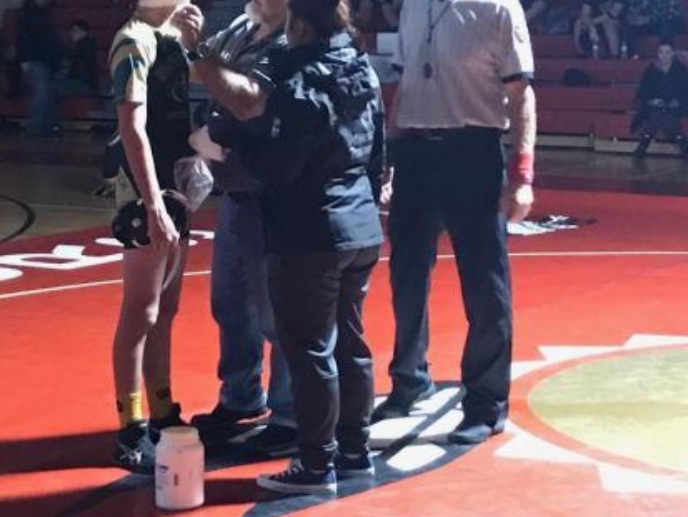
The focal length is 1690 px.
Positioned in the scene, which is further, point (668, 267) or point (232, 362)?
point (668, 267)

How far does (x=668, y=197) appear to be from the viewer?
1210 cm

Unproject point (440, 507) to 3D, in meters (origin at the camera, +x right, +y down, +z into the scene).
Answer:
(0.27, 0.69, 4.71)

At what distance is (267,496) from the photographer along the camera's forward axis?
486 cm

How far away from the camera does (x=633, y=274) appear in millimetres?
8800

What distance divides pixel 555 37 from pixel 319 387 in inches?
562

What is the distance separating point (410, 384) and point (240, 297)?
69cm

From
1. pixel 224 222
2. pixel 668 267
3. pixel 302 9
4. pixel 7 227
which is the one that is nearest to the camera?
pixel 302 9

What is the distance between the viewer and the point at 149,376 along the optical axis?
17.4 ft

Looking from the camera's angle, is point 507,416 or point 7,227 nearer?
point 507,416

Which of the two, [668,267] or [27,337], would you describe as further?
[668,267]

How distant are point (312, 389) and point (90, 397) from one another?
1543 millimetres

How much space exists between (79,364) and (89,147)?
1122cm

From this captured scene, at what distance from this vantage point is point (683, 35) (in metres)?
17.9

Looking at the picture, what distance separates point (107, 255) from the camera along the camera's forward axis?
9.62m

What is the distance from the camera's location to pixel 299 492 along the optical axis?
4.85 metres

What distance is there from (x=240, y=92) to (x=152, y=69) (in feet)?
1.54

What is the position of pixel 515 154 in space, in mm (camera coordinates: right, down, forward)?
(563, -341, 5538)

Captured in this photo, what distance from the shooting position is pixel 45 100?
19.7 m

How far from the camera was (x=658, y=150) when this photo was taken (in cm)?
1680

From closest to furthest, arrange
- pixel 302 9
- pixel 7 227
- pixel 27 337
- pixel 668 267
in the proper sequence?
pixel 302 9 → pixel 27 337 → pixel 668 267 → pixel 7 227

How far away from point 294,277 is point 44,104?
15482mm

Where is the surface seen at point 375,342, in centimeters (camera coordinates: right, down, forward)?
(13, 35, 701)
